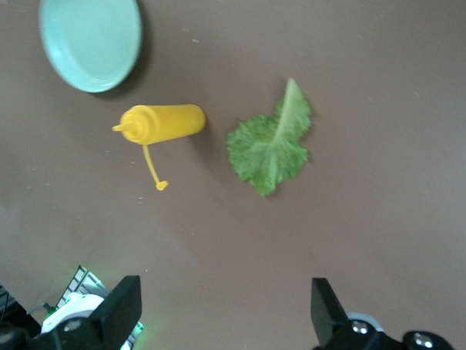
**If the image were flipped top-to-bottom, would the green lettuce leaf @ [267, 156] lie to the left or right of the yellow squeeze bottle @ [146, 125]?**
right

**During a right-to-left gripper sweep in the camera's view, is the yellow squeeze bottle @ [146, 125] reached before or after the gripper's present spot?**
after

